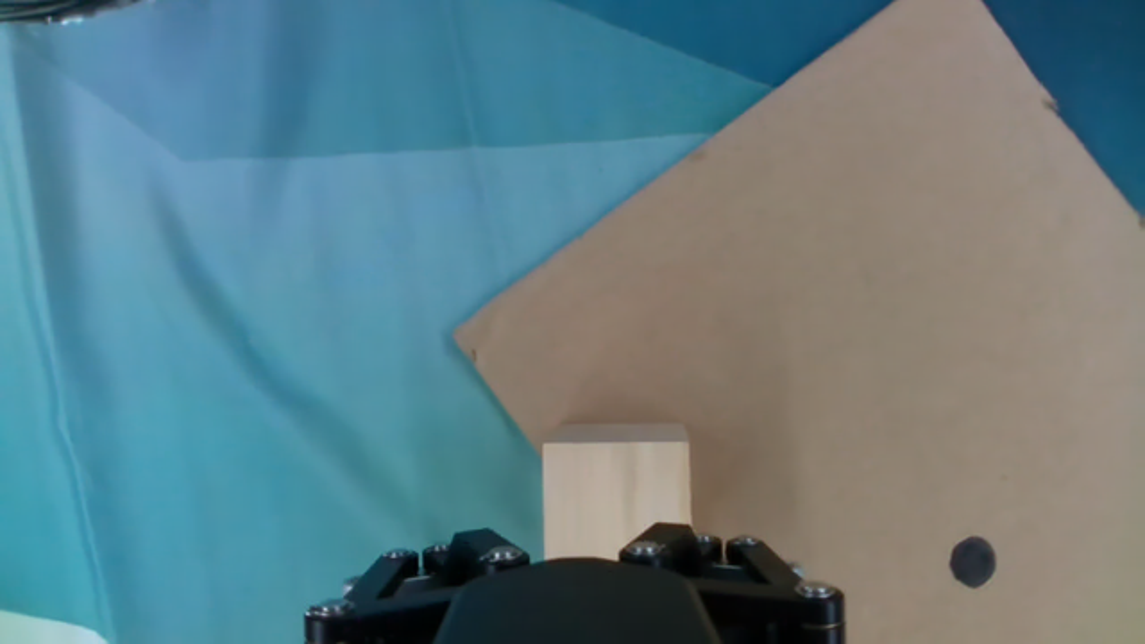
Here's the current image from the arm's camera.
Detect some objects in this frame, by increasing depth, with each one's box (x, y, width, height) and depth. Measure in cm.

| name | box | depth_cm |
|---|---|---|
| black round disc | [950, 537, 47, 52] | 37.2 |
| brown cardboard sheet | [456, 0, 689, 644] | 37.4 |

